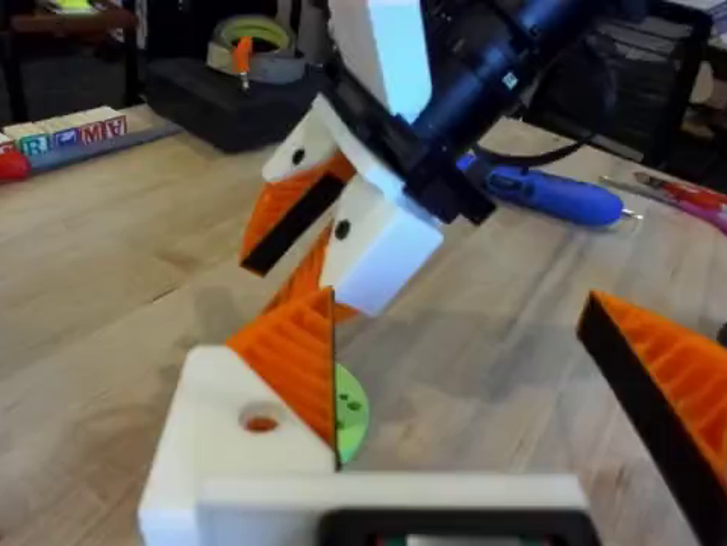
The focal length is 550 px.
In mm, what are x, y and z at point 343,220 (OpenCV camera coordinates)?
(-10, -24, 251)

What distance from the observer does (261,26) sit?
28.72 inches

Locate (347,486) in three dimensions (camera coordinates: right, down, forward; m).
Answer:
(-0.003, 0.035, 0.091)

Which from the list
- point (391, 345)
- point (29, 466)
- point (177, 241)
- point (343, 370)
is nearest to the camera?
point (29, 466)

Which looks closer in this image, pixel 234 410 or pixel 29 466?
pixel 234 410

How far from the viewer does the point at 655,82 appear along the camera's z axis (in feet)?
5.330

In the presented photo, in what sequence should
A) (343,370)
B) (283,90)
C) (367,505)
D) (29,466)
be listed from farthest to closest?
(283,90) → (343,370) → (29,466) → (367,505)

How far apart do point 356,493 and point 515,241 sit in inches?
21.38

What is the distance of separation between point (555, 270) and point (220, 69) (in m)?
0.457

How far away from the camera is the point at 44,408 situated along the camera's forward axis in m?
0.315

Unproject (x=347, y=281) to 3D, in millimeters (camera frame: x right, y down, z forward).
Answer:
(-7, 4, 245)

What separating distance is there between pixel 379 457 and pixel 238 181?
0.358 meters

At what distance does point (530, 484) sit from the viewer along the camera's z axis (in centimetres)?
9.0

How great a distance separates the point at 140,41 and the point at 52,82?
676 millimetres

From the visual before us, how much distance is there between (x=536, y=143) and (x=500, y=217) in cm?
29.7

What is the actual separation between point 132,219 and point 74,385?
20.2cm

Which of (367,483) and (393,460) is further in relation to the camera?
(393,460)

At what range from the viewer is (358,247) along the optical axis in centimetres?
24.3

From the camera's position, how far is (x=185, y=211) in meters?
0.520

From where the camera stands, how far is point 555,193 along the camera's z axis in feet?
2.116

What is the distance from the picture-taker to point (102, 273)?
42.2 cm

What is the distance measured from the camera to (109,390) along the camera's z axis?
336 millimetres

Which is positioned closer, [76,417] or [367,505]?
[367,505]
